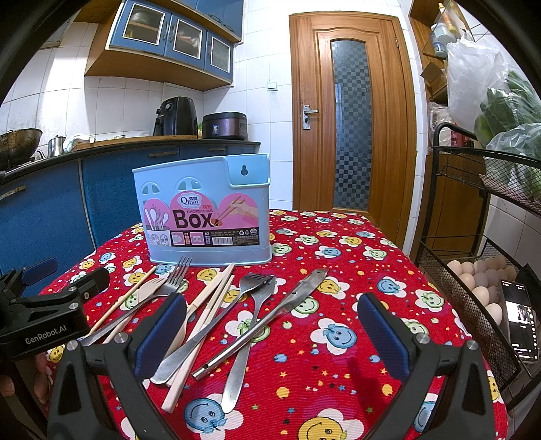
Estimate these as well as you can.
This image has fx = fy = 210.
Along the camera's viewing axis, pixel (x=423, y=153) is 40.7 in out.
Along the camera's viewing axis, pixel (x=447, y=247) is 26.7 in out.
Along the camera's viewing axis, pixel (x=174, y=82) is 43.2 in out.
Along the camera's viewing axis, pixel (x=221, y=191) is 9.4 in out.
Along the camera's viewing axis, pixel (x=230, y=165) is 11.1 in out.
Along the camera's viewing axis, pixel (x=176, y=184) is 9.2 in out.
